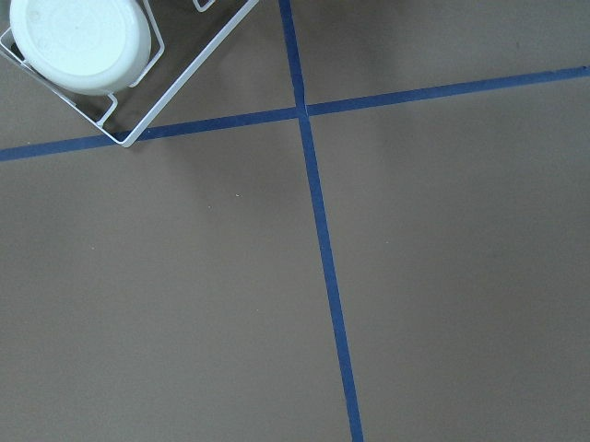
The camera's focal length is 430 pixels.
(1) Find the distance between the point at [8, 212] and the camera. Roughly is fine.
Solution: Around 354 millimeters
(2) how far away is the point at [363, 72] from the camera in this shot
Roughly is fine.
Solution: Around 378 millimeters
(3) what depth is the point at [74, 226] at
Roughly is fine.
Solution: Around 358 millimeters
